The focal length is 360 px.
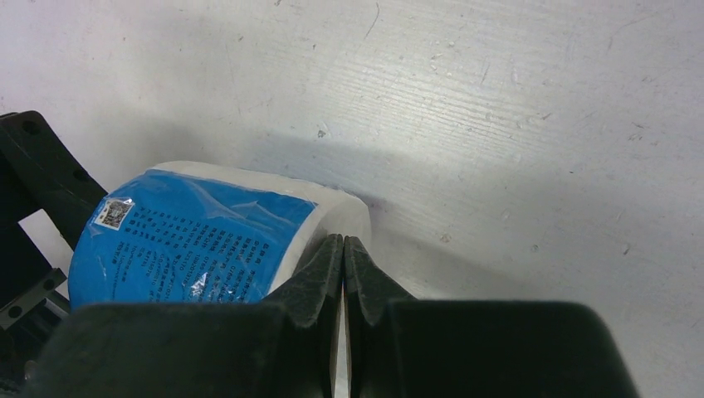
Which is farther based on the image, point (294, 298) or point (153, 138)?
point (153, 138)

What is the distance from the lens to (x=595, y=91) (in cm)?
16.3

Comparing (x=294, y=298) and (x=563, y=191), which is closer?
(x=294, y=298)

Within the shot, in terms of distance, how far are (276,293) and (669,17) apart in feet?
0.637

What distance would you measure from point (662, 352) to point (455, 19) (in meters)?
0.185

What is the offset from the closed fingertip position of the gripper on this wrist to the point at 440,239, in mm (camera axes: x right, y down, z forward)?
(52, 4, 46)

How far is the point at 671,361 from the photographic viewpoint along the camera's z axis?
161 millimetres

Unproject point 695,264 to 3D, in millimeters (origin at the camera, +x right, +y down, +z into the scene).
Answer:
(150, 29, 155)

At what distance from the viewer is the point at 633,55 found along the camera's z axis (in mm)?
157

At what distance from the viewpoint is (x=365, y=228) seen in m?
0.195

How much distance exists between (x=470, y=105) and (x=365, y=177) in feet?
0.223

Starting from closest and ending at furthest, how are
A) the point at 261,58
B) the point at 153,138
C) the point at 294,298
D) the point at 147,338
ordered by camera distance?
the point at 147,338 → the point at 294,298 → the point at 261,58 → the point at 153,138

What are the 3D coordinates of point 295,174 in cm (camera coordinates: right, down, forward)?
(-3.4, -1.5, 22.6)

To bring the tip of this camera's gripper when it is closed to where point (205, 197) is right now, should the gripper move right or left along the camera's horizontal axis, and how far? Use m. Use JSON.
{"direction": "left", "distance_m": 0.055}

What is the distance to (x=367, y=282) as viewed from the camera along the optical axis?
0.093m

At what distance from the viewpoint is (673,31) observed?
151 mm

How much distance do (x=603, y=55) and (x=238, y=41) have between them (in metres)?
0.204

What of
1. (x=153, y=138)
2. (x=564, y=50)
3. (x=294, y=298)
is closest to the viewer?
(x=294, y=298)

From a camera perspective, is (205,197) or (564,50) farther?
(564,50)

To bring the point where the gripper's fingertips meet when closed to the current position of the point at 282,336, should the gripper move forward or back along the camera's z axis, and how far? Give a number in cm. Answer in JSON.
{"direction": "back", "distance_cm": 11.5}

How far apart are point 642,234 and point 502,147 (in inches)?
2.85

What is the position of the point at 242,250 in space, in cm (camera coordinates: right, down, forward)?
(-3.8, 1.9, 12.8)

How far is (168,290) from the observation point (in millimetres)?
128

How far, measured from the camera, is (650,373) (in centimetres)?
16.4

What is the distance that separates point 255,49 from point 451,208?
0.157 metres

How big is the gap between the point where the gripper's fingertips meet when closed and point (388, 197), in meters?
0.063

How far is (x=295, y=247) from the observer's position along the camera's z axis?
126 millimetres
